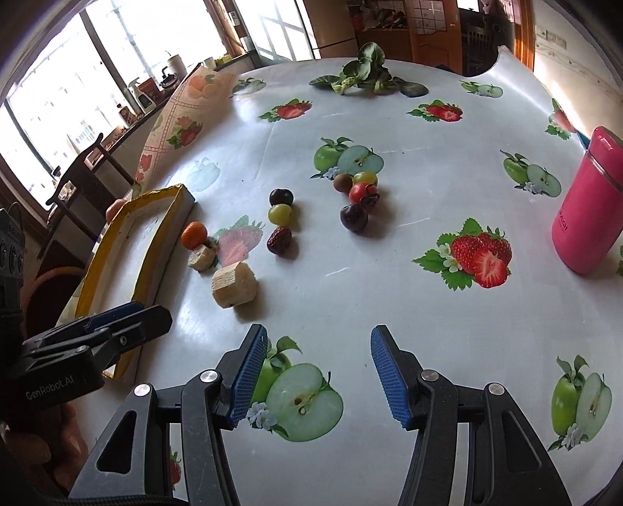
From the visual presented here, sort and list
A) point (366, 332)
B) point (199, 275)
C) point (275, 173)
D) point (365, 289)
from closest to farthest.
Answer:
1. point (366, 332)
2. point (365, 289)
3. point (199, 275)
4. point (275, 173)

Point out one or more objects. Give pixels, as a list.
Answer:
- pink flask [588, 202]

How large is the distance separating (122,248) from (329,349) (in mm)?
423

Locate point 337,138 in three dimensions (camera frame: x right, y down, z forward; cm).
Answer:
(2.8, -18.0, 30.0)

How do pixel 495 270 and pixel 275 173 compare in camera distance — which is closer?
pixel 495 270

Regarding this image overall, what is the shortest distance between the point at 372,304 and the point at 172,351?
0.676 ft

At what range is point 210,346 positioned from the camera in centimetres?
20.1

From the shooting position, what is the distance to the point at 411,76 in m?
0.33

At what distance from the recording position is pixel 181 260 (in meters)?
0.28

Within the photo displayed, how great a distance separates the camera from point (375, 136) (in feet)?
0.94

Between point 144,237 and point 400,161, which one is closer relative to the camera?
point 400,161

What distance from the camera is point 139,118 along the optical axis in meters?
0.88

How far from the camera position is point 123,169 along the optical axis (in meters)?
0.87

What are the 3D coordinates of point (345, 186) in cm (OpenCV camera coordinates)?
(3.1, -8.9, 25.0)

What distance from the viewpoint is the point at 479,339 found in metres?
0.14

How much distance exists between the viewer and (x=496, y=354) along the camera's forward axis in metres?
0.13

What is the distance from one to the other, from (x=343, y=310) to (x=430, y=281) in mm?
73

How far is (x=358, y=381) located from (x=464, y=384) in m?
0.07
